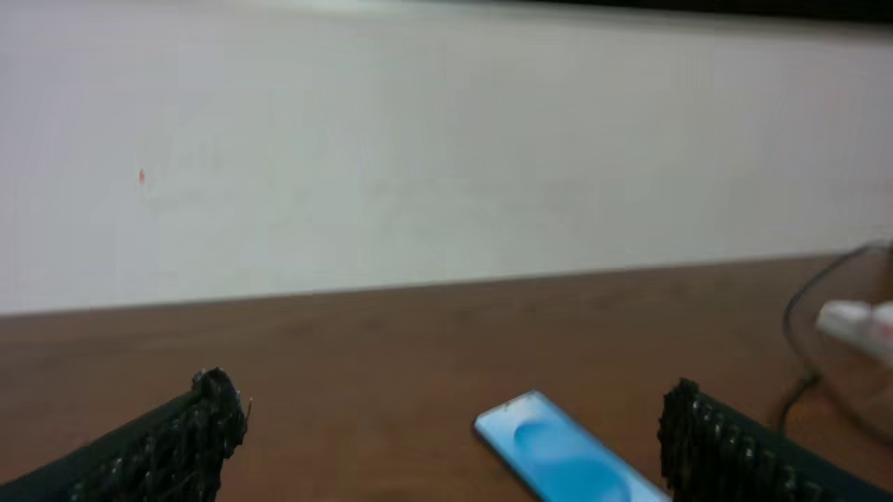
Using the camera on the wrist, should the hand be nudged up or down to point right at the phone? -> Down
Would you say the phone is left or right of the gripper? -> Right
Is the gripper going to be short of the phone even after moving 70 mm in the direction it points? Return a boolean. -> True
